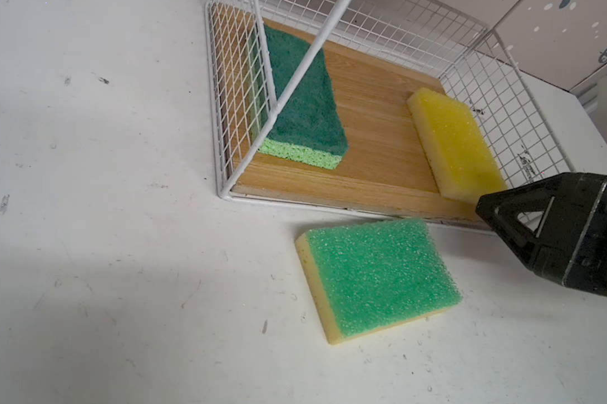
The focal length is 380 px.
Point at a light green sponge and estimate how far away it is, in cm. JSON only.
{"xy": [382, 278], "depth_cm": 25.9}
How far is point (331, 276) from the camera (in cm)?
24.2
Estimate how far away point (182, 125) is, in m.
0.277
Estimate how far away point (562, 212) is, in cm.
24.0
